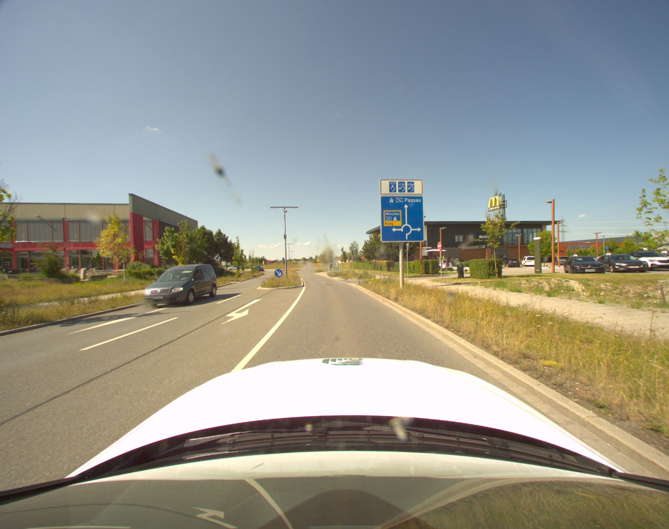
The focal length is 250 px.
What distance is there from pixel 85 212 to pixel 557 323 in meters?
56.8

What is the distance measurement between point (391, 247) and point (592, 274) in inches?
793

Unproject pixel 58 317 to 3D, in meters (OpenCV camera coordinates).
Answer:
(-9.63, 1.86, 8.60)

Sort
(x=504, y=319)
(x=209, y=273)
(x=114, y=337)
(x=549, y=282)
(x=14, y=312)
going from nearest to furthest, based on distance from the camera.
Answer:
1. (x=504, y=319)
2. (x=114, y=337)
3. (x=14, y=312)
4. (x=209, y=273)
5. (x=549, y=282)

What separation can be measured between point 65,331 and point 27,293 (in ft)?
33.0

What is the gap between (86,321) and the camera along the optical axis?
8.34 meters

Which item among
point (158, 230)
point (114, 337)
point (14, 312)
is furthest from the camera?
point (158, 230)

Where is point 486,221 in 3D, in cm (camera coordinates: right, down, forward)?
(1019, -286, 1731)

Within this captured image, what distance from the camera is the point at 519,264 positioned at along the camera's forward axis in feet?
139

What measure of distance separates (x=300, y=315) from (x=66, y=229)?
171ft

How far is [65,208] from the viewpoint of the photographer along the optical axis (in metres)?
39.0

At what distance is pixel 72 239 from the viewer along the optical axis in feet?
128

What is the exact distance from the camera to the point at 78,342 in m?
5.59

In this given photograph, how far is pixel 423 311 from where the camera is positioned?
7.24 m

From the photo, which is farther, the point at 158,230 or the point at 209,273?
the point at 158,230

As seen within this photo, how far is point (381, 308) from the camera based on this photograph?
873 centimetres

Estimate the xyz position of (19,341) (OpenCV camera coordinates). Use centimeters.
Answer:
(-777, 188, 609)

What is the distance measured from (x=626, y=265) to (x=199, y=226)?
163 ft

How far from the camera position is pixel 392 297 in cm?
1006

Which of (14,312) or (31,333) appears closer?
(31,333)

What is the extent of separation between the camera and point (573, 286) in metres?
13.5

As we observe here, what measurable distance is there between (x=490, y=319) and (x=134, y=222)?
147 feet

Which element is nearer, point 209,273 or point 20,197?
point 20,197
